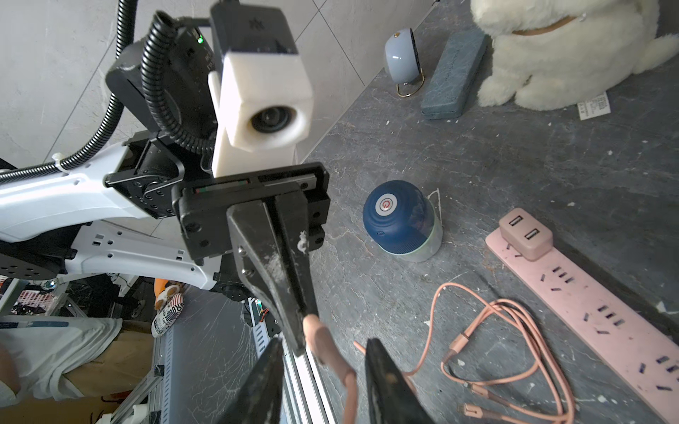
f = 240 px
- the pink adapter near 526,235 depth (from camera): 23.9 centimetres
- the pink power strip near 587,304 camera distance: 22.7 centimetres
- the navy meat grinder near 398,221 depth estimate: 28.5 centimetres
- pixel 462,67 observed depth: 41.2 centimetres
